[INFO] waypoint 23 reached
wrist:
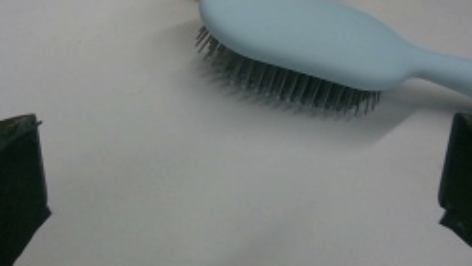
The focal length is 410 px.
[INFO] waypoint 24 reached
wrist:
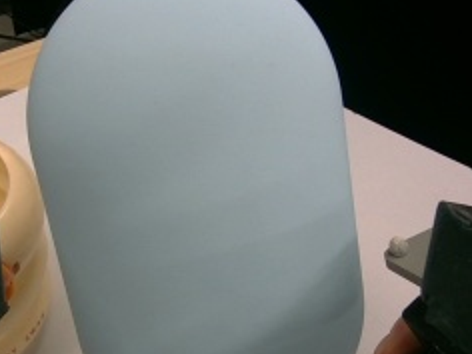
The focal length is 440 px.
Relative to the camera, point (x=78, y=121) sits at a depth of 0.087 m.
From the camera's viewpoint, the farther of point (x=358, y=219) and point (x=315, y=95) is point (x=358, y=219).
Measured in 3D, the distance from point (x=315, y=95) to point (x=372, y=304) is 0.259 m.
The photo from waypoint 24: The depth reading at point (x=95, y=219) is 0.090 m.
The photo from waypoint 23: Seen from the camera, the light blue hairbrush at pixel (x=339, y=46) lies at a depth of 0.213 m.
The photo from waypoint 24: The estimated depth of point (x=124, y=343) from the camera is 0.093 m.
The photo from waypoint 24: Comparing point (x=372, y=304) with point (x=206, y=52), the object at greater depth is point (x=372, y=304).
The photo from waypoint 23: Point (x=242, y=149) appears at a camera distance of 0.204 m.
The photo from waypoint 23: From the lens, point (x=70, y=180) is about 0.174 m away.
